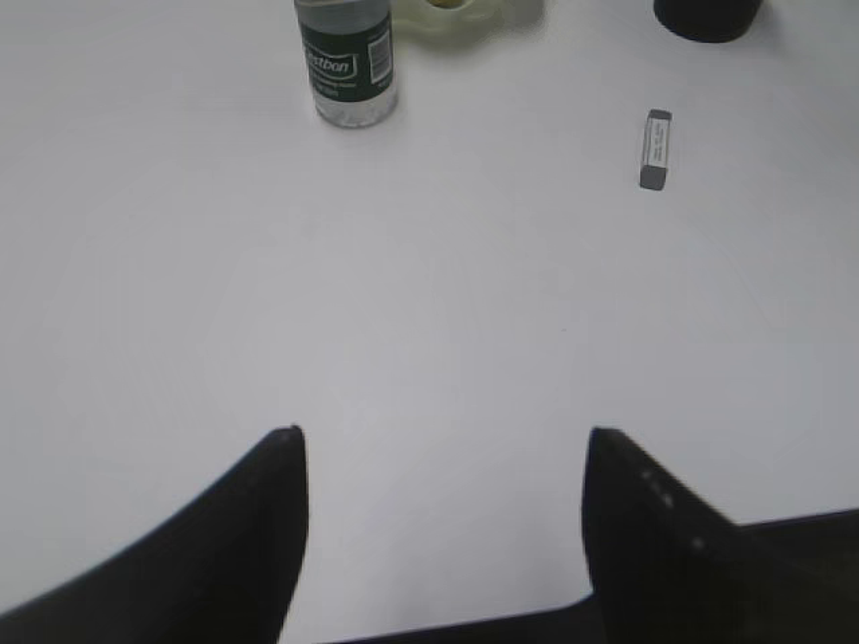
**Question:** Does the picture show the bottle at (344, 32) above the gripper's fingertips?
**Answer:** Yep.

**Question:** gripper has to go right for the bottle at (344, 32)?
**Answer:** Nope.

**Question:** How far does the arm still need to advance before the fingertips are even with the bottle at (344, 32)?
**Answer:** 12.9 inches.

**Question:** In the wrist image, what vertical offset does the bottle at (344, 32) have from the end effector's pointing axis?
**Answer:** Up by 3.2 inches.

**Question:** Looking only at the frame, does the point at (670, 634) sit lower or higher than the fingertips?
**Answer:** Lower.

